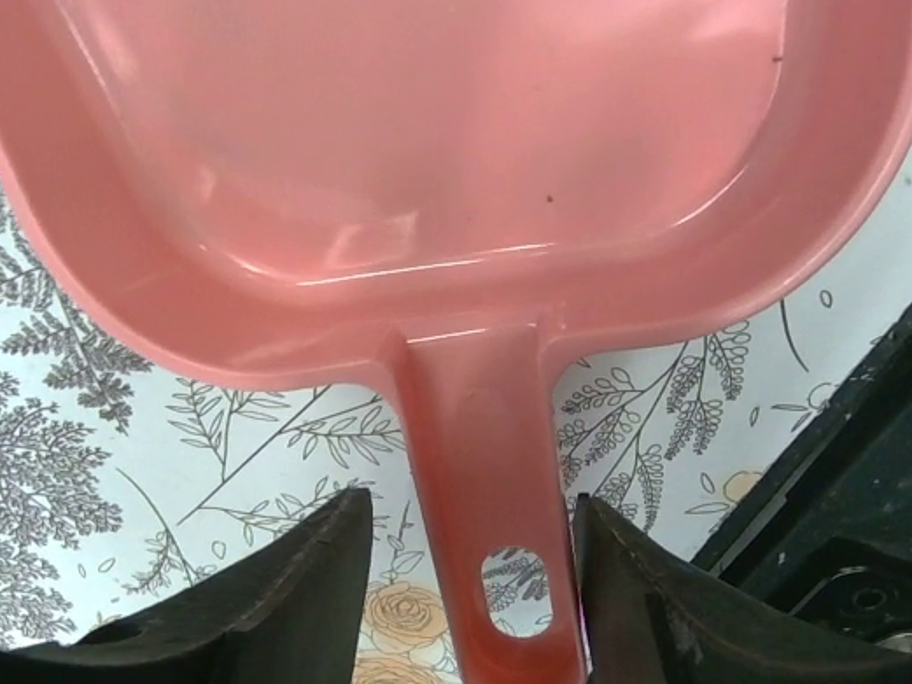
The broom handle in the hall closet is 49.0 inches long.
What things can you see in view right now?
I can see a pink dustpan-like object with a handle, my two dark gripper fingers, a white surface printed with plants and flowers, and part of a black object at the right.
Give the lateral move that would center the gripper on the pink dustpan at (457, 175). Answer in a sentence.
The left-right offset of the pink dustpan at (457, 175) with respect to the end effector is 0.1 inches left.
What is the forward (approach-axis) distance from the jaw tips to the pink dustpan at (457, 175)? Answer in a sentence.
For the fingertips to be even with the pink dustpan at (457, 175), the arm must advance 1.4 inches.
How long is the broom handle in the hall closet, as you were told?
49.0 inches
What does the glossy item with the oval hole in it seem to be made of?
Smooth, shiny plastic
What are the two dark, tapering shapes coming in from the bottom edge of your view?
My gripper's fingers
